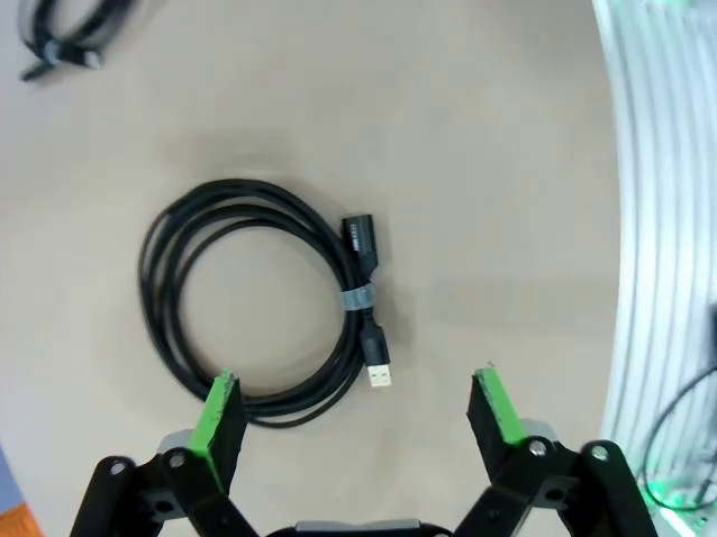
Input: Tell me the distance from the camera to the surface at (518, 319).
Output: Approximately 231 mm
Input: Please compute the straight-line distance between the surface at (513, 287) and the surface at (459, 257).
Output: Approximately 37 mm
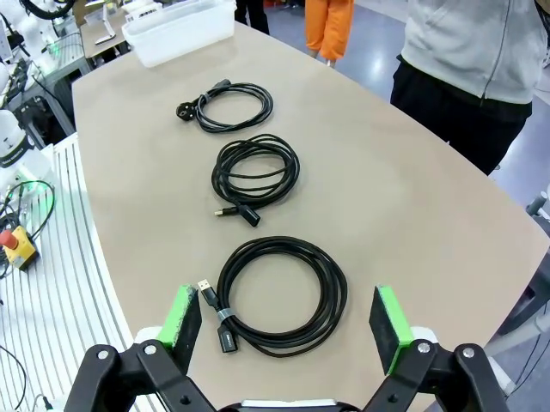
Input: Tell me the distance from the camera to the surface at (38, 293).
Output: Approximately 553 mm
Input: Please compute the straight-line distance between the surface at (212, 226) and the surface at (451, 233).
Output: Approximately 348 mm
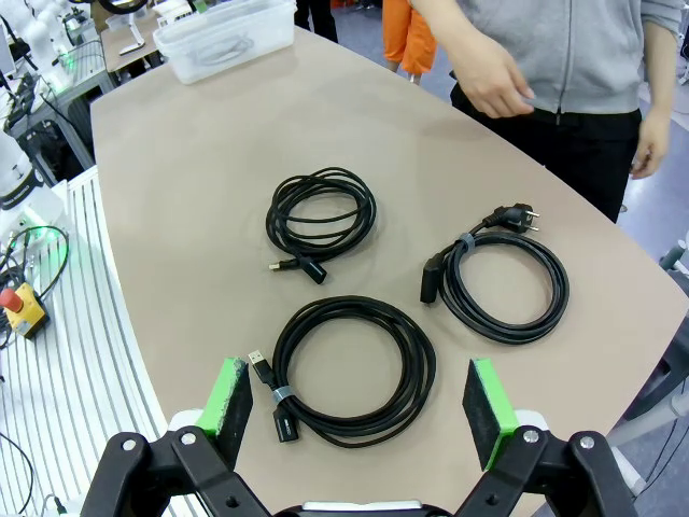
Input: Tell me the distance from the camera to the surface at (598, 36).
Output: Approximately 426 mm
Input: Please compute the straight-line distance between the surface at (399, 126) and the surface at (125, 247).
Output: Approximately 460 mm
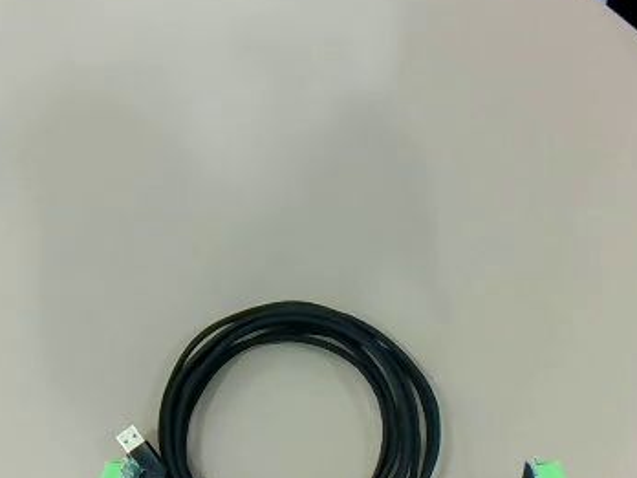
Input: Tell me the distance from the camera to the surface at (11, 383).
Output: Approximately 386 mm
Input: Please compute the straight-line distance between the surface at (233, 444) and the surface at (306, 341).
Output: Approximately 73 mm
